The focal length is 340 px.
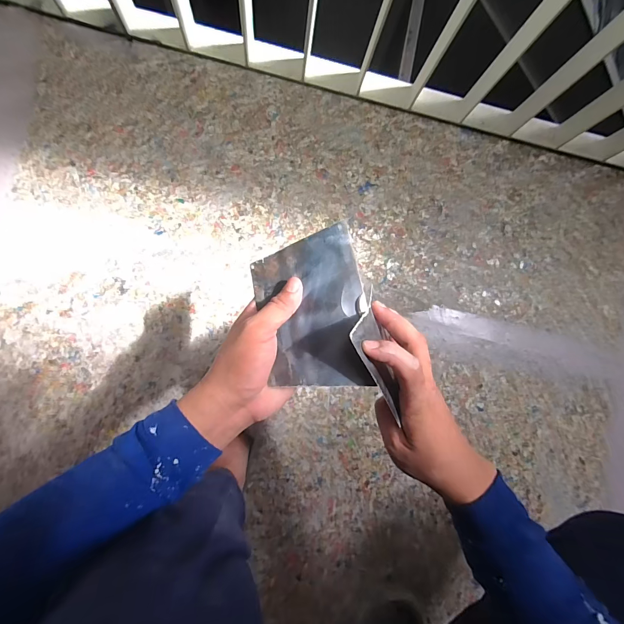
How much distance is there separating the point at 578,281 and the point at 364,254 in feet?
1.379

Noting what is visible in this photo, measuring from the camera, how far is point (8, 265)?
54.0 centimetres

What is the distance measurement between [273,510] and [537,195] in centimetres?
74.7

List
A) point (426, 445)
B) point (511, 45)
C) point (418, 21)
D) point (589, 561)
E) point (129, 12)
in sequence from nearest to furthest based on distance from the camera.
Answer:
point (426, 445)
point (589, 561)
point (511, 45)
point (129, 12)
point (418, 21)

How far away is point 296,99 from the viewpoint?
1.981 ft

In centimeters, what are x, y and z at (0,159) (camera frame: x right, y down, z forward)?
(-50.5, -24.7, 54.4)

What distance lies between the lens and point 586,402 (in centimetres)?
62.8

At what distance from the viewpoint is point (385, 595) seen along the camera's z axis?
1.781 ft

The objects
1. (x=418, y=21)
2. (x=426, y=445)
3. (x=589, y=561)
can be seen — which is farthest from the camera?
(x=418, y=21)

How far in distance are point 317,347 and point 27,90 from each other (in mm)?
680

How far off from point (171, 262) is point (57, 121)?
29.9cm

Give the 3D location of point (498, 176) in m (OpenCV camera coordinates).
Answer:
(0.355, -0.257, 0.638)

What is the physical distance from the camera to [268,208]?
1.930 feet

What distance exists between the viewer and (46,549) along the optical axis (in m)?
0.209

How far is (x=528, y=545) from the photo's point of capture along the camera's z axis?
0.861 ft

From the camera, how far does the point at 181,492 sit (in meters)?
0.268

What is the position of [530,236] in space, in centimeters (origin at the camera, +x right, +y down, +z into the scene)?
(41.0, -14.2, 63.1)

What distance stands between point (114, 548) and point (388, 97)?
2.391 feet

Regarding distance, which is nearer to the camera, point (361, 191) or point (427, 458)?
point (427, 458)

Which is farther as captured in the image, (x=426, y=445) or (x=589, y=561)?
(x=589, y=561)

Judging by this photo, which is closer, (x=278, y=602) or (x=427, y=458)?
(x=427, y=458)

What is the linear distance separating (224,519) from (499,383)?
0.525 m

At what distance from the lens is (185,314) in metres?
0.562
